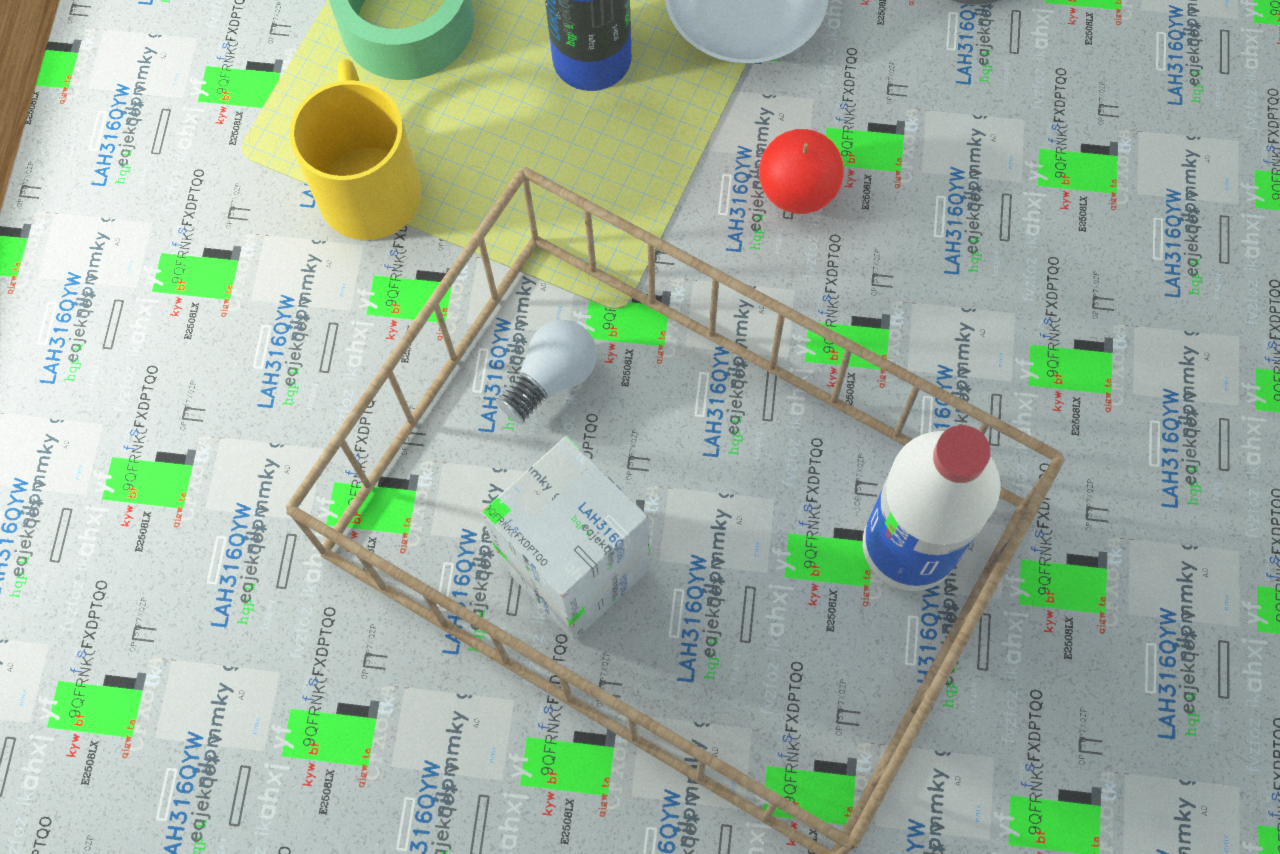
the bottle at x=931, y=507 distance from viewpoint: 919 mm.
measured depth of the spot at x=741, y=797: 1014 mm.
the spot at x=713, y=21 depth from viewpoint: 1205 mm.
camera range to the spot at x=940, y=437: 888 mm.
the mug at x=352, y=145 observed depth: 1166 mm.
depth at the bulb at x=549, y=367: 1076 mm.
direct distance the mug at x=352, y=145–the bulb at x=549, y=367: 240 mm.
